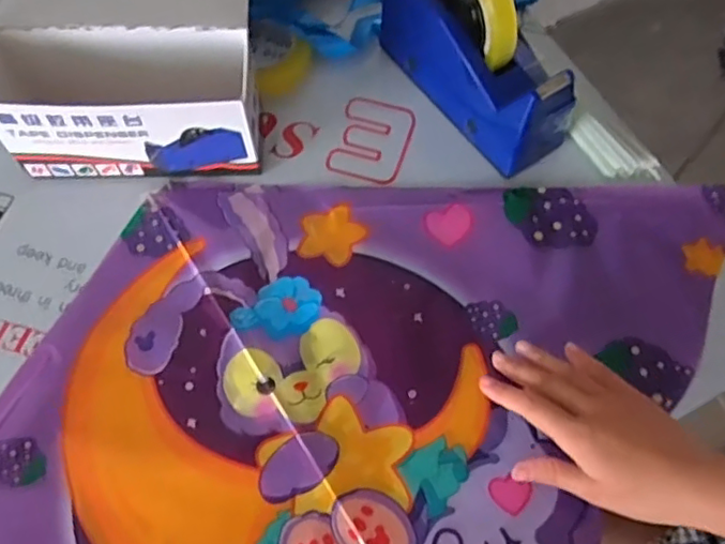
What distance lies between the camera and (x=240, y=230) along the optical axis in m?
0.581

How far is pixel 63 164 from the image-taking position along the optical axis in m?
0.586

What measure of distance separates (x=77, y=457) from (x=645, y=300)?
47.5 cm

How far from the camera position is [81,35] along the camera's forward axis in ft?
1.790

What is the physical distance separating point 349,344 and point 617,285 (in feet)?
0.780

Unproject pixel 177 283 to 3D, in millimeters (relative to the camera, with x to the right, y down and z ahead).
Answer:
(-156, 10, 558)

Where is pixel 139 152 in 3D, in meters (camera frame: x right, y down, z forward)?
(-0.190, -0.102, 0.568)

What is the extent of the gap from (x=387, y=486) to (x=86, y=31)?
43.6 cm

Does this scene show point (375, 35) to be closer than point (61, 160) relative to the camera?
No

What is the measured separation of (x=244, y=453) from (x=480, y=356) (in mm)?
200

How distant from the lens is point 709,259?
0.571 m

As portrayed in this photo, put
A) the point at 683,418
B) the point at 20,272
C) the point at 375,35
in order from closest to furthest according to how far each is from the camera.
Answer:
the point at 683,418
the point at 20,272
the point at 375,35

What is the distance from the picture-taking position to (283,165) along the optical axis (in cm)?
61.9

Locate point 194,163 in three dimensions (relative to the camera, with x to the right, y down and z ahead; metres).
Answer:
(-0.148, -0.096, 0.586)

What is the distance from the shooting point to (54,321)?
546mm

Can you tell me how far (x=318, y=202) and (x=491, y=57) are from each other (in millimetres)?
195

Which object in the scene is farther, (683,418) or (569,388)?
(683,418)

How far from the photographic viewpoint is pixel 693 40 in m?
1.396

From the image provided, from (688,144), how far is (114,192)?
1.172m

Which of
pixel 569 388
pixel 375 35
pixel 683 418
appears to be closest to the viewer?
pixel 569 388

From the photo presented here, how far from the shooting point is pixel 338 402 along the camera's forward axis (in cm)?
51.2

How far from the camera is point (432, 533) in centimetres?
46.8

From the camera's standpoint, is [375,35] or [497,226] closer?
[497,226]
